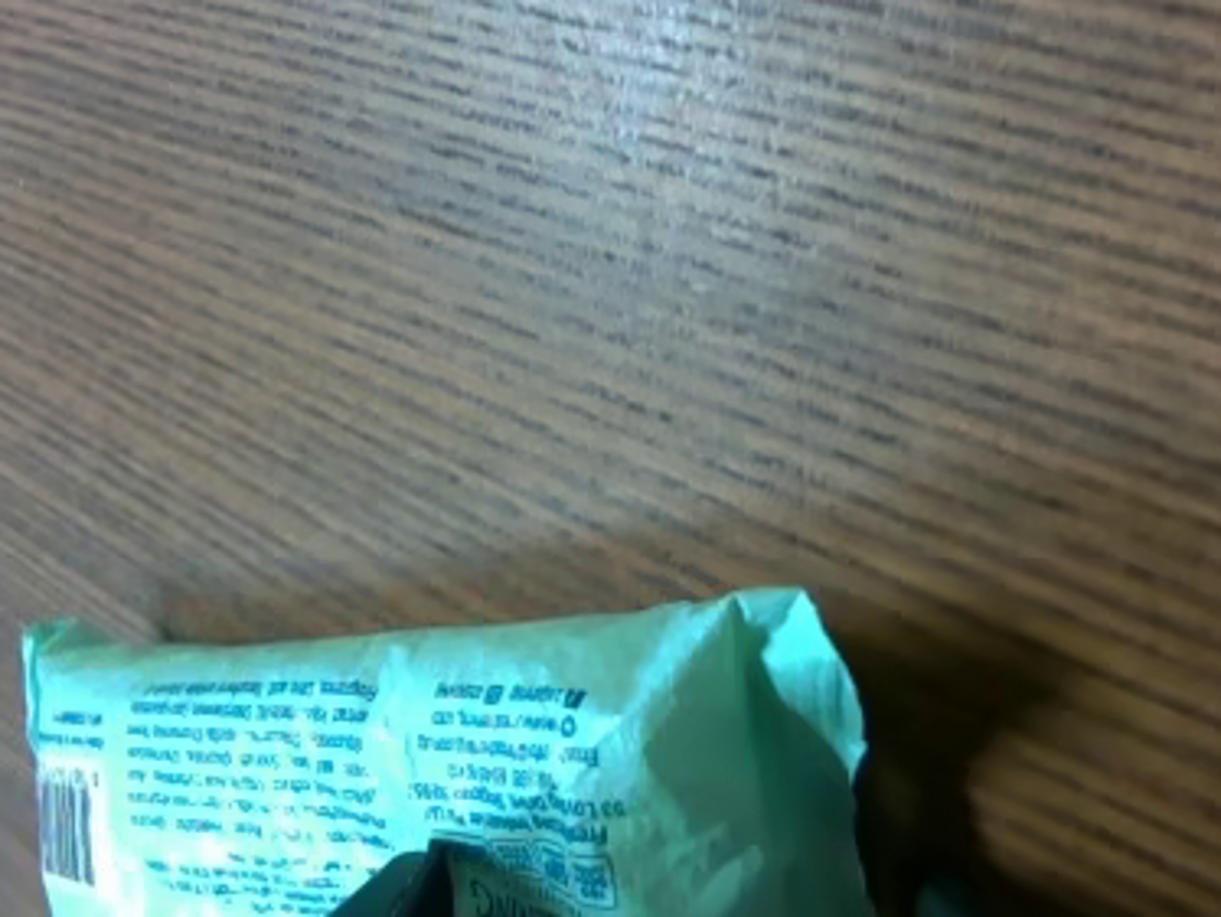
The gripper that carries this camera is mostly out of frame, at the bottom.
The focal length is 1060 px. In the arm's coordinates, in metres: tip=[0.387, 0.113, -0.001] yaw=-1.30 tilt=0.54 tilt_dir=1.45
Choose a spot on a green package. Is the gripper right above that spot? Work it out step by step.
Green package: at (621, 748)
Going straight down, the gripper lands at: (679, 904)
Offset right in the image ≈ 0.000 m
Offset up in the image ≈ 0.019 m
Image right, in the arm's axes = (cos(yaw), sin(yaw)) = (cos(-1.30), sin(-1.30)) = (0.267, -0.964)
Image up, in the arm's axes = (-sin(yaw), cos(yaw)) = (0.964, 0.267)
Move = offset right × image right + offset up × image up = 0.000 × (0.267, -0.964) + 0.019 × (0.964, 0.267) = (0.018, 0.005) m
Goal = tip + move = (0.387, 0.113) + (0.018, 0.005) = (0.405, 0.118) m
Distance to move = √(0.018² + 0.005²) = 0.019 m
Lined up (within 0.02 m)? 0.019 < 0.02, so yes
